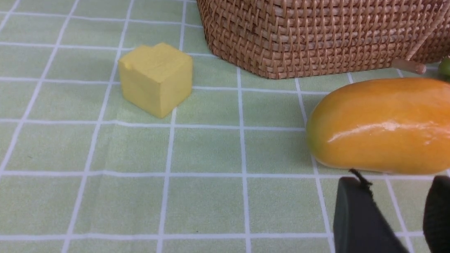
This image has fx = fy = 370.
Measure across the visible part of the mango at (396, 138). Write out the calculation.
Physical span ≈ 6.1 cm
Edge pixels: (396, 78), (396, 173)
Span in the image = 173 - 78 = 95 px
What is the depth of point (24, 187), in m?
0.21
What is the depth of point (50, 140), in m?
0.23
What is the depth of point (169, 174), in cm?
22.5
